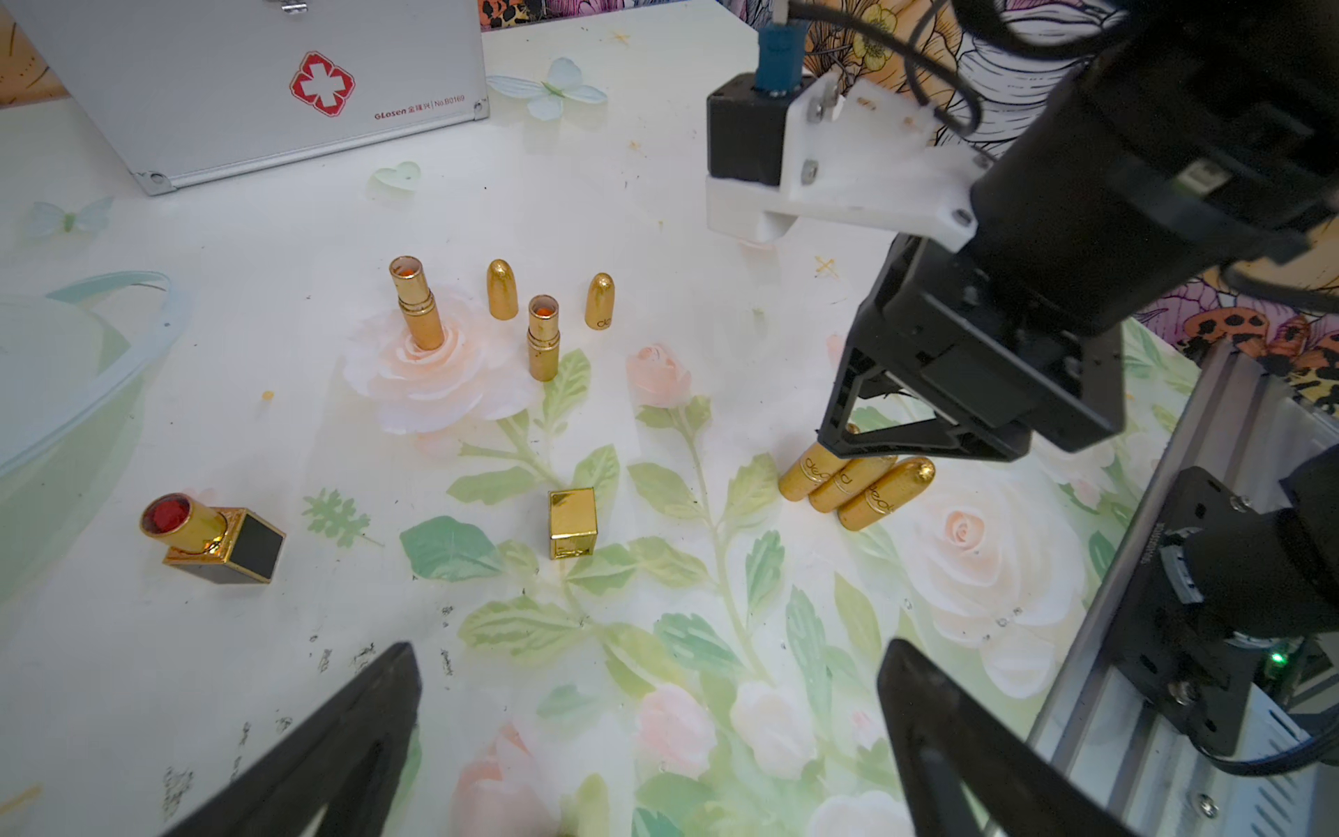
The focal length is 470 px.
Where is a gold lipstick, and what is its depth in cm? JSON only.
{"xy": [406, 268], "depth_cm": 26.5}
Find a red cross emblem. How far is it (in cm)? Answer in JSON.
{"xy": [323, 82], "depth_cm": 33.7}
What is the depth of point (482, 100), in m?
0.420
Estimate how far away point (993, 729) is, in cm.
7.1
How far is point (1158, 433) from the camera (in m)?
0.392
